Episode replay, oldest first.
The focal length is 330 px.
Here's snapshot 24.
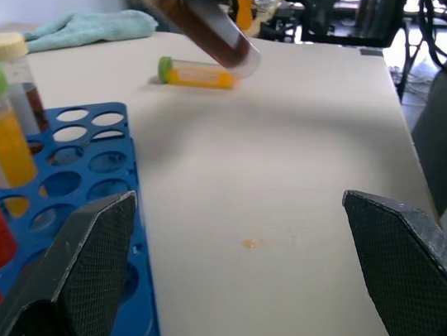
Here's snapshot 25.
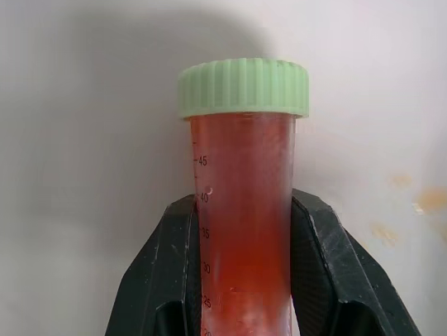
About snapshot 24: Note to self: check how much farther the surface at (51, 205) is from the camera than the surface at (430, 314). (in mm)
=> 134
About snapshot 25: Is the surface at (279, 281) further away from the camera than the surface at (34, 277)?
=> nope
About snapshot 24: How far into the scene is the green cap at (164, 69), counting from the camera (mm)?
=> 444
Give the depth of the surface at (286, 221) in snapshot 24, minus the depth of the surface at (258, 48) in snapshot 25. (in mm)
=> 148
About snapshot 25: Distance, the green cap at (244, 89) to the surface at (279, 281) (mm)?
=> 47
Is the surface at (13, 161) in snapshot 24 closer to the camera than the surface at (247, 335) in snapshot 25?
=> nope
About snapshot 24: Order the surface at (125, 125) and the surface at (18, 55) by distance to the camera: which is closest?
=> surface at (18, 55)
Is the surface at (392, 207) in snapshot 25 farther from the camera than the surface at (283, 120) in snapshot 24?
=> nope
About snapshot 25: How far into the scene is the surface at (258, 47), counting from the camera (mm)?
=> 101
